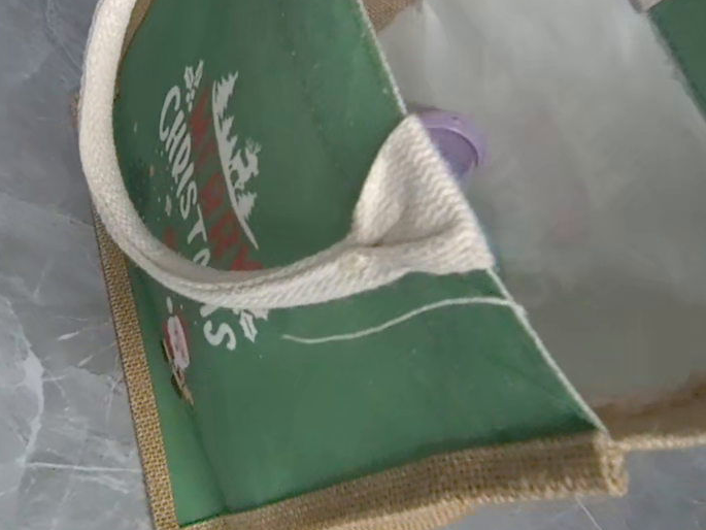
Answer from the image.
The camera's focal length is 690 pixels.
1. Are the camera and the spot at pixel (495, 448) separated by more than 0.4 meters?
no
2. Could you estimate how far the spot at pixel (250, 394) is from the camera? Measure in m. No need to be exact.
The spot at pixel (250, 394) sits about 0.27 meters away.
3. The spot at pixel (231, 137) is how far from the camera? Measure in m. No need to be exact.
I'd estimate 0.24 meters.
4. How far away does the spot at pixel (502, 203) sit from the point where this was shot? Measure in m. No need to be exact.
0.40 meters, roughly.
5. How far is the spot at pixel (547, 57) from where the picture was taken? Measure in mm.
It's 378 millimeters away.
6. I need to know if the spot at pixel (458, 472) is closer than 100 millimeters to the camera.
no
